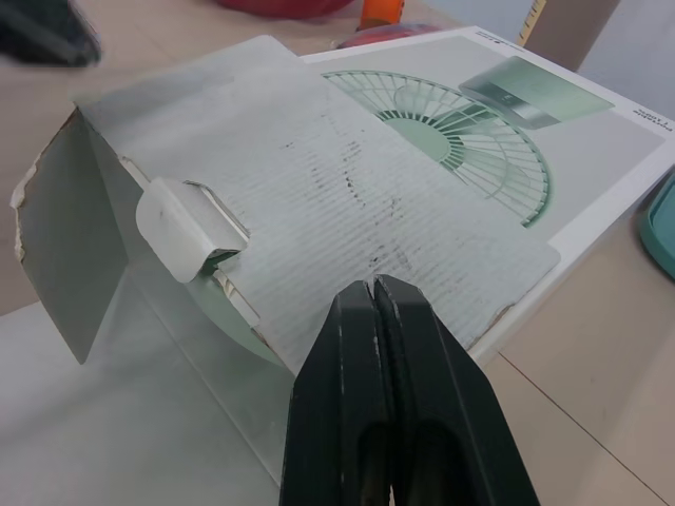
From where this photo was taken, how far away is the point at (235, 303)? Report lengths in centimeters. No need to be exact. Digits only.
10
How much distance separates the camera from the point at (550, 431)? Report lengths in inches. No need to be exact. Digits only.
7
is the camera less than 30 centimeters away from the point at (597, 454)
yes
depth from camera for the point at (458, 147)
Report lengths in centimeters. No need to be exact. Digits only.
17
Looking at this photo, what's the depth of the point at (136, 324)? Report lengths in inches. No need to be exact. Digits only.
7
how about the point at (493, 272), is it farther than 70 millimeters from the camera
yes
